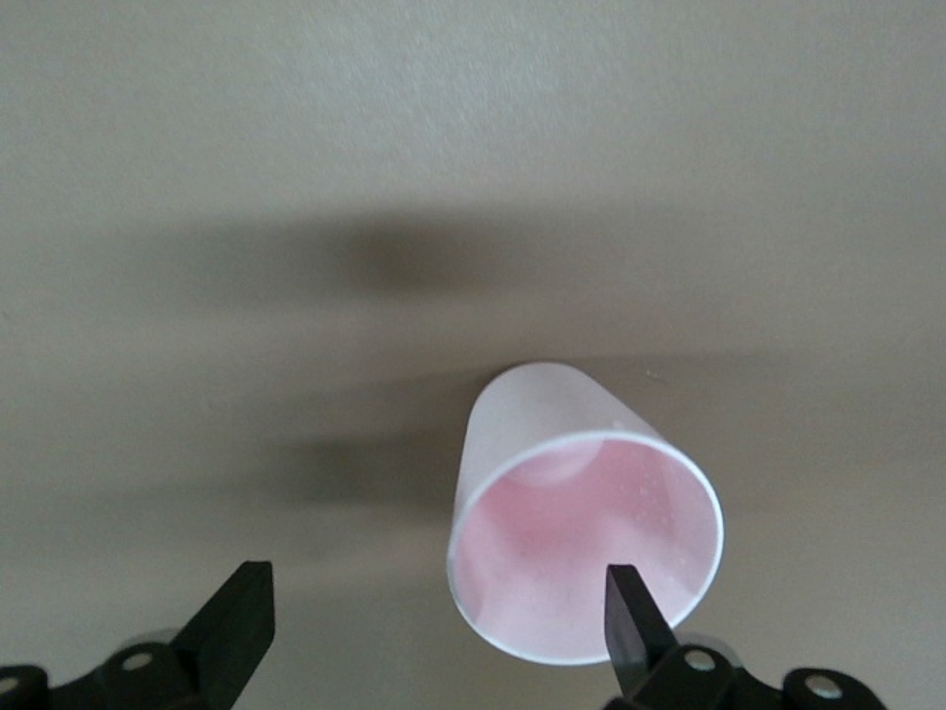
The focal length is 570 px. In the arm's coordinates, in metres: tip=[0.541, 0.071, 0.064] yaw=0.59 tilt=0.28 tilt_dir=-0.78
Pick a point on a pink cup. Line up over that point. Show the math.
Pink cup: at (572, 488)
Going straight down, the gripper lands at: (440, 453)
Error right in the image ≈ 0.052 m
Error up in the image ≈ -0.013 m
Image right, in the arm's axes = (cos(yaw), sin(yaw)) = (cos(0.59), sin(0.59)) = (0.831, 0.556)
Image up, in the arm's axes = (-sin(yaw), cos(yaw)) = (-0.556, 0.831)
Move = error right × image right + error up × image up = 0.052 × (0.831, 0.556) + (-0.013) × (-0.556, 0.831) = (0.050, 0.018) m
New position = tip + move = (0.541, 0.071) + (0.050, 0.018) = (0.591, 0.089) m
Distance to move = √(0.050² + 0.018²) = 0.053 m
Lined up already (within 0.02 m)? 0.053 ≥ 0.02, so no
